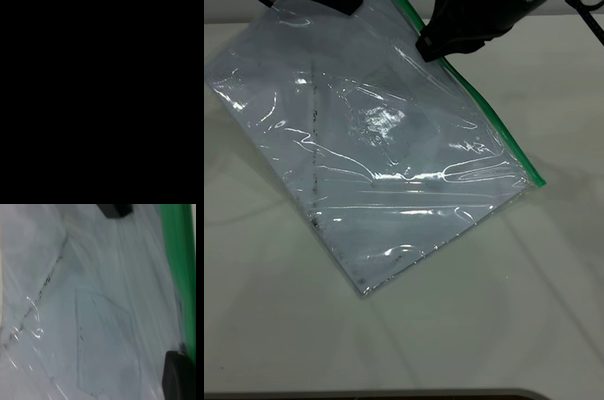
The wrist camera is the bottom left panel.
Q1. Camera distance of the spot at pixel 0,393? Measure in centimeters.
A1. 26.2 centimeters

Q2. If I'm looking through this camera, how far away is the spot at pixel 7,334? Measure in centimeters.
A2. 28.1 centimeters

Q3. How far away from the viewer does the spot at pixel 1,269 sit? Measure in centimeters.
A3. 30.5 centimeters

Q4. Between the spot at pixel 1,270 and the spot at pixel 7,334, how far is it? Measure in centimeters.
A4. 8.1 centimeters

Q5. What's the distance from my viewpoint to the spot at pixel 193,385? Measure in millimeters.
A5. 96 millimeters

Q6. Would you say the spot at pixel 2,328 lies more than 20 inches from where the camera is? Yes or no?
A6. no

